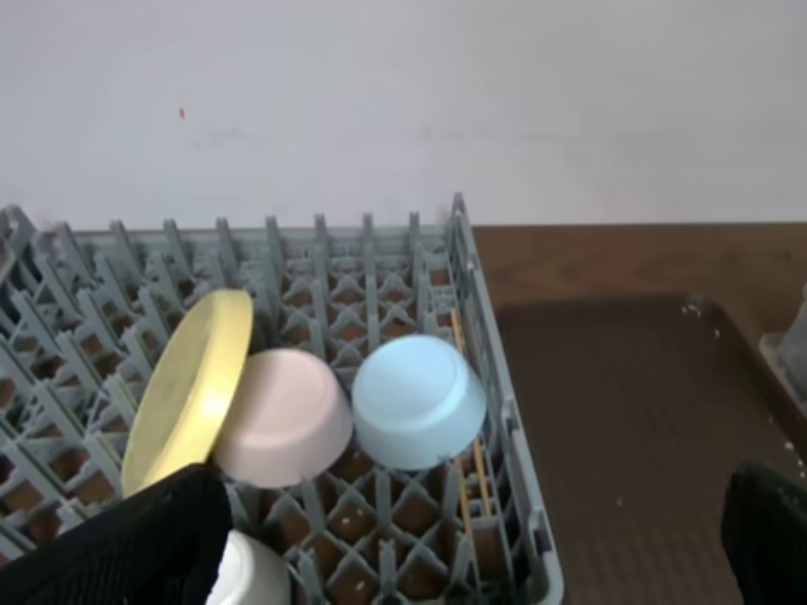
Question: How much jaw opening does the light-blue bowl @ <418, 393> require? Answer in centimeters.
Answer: Approx. 11 centimeters

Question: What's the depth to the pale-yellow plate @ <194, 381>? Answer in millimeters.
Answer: Approx. 373 millimeters

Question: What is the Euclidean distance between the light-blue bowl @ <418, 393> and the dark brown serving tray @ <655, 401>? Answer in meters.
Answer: Approx. 0.28 meters

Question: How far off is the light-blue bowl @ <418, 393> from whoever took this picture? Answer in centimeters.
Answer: Approx. 45 centimeters

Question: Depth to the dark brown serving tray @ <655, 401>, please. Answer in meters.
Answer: Approx. 0.59 meters

